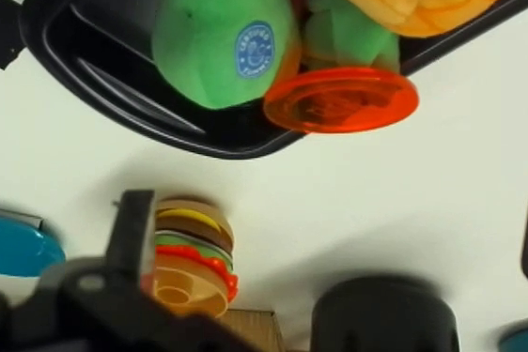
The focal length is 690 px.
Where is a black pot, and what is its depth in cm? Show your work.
Position in the image: (382, 321)
Opposite edges: (311, 322), (454, 317)
Span in the image = √((454 - 311)² + (322 - 317)²) = 143 px
Physical span ≈ 11.0 cm
Depth = focal length · physical span / span in the image = 690 · 11.0 / 143 = 53.1 cm
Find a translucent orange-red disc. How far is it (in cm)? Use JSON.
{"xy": [340, 100], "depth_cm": 30.1}
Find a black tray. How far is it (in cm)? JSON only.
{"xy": [125, 109], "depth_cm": 36.5}
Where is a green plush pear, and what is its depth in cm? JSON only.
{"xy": [224, 10], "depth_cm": 26.9}
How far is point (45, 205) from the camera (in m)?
0.49
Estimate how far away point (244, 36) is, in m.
0.27
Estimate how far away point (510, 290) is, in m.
0.55
